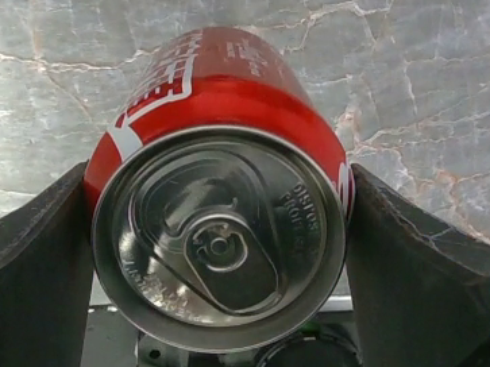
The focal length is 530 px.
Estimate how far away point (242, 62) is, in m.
0.13
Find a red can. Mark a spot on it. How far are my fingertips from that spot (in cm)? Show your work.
Where the fingertips would meet: at (222, 182), depth ≈ 14.9 cm
Red can: at (219, 176), depth ≈ 10.7 cm
Forward = object depth - fingertip depth = 10.7 - 14.9 = -4.2 cm
Right of the fingertips ≈ 0.0 cm
Down from the fingertips ≈ -0.6 cm
Total distance = √(forward² + right² + down²) = √((-4.2)² + 0.0² + (-0.6)²) = 4.2 cm
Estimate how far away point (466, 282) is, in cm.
7.2
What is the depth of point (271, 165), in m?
0.11
